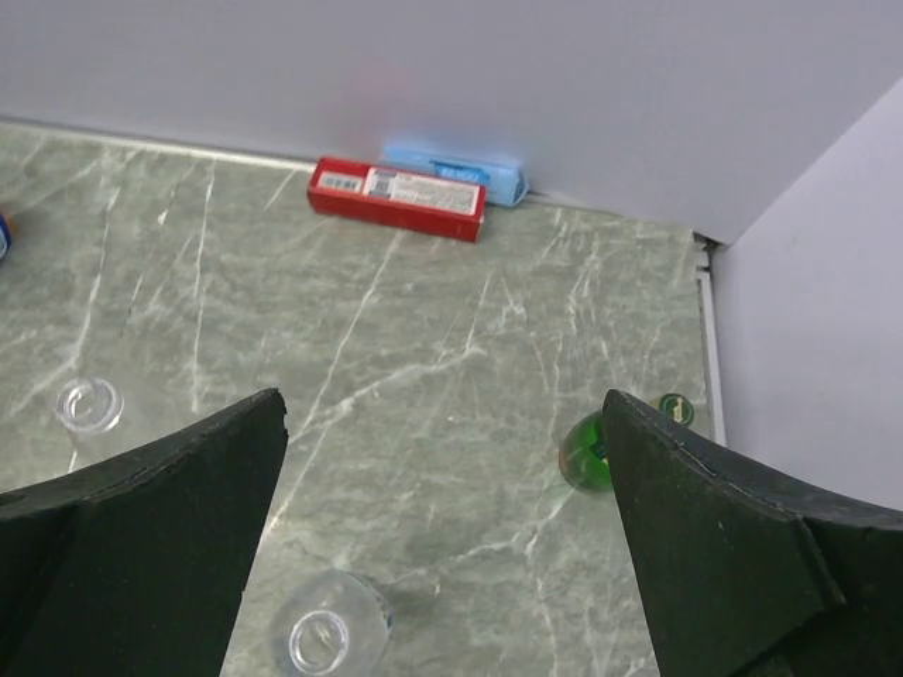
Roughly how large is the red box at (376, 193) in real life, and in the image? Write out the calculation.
Real span ≈ 18.6 cm
Opposite edges: (310, 181), (482, 214)
Span in pixels = sqrt((482 - 310)^2 + (214 - 181)^2) = 175 px
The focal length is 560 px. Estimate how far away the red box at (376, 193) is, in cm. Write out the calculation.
Distance = focal length * real span / span in pixels = 560 * 18.6 / 175 = 59.5 cm
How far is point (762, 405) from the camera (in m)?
0.560
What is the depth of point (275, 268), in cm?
58.7
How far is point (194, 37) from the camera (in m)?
0.506
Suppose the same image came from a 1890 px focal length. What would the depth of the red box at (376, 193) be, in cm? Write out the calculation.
Distance = focal length * real span / span in pixels = 1890 * 18.6 / 175 = 200.9 cm
